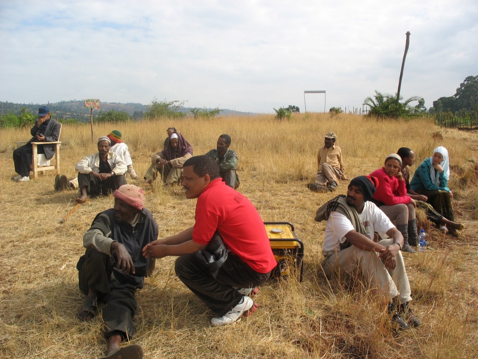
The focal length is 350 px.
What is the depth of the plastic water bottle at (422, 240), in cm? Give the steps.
Edge pixels: (422, 228), (422, 251)
True size: about 30.0 cm
Apparent size = 251 - 228 = 23 px
Distance = focal length * true size / apparent size = 350 * 30.0 / 23 = 456.5 cm
